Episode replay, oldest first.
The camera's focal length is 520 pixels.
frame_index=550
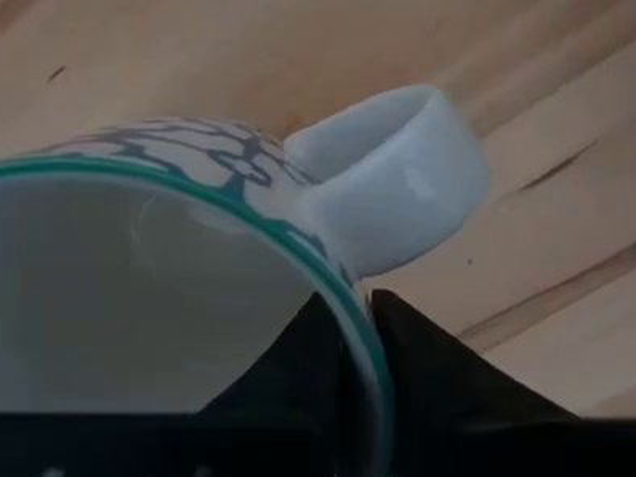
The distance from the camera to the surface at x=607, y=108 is 159 mm.
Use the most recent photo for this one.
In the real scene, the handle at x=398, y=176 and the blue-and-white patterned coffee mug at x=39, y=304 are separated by 91 mm, point to point.
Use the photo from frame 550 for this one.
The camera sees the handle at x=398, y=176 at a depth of 78 mm.
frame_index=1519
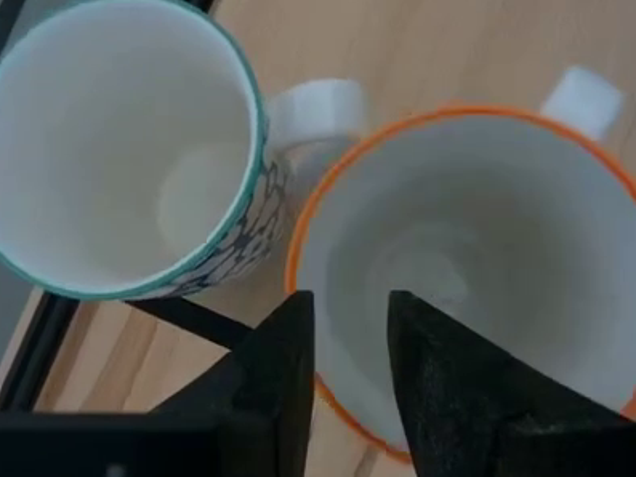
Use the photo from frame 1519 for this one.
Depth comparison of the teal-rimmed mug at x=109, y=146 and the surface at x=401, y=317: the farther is the teal-rimmed mug at x=109, y=146.
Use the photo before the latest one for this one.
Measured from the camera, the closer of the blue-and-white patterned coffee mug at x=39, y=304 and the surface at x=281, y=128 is the blue-and-white patterned coffee mug at x=39, y=304.
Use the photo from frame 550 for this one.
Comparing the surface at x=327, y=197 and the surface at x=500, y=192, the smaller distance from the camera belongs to the surface at x=327, y=197.
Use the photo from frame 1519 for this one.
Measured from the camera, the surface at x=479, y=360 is 74 mm away.
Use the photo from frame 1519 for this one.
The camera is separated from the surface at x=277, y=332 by 84 mm.
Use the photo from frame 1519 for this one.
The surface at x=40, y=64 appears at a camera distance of 142 mm.
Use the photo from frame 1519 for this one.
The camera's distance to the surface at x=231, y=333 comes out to 195 mm.
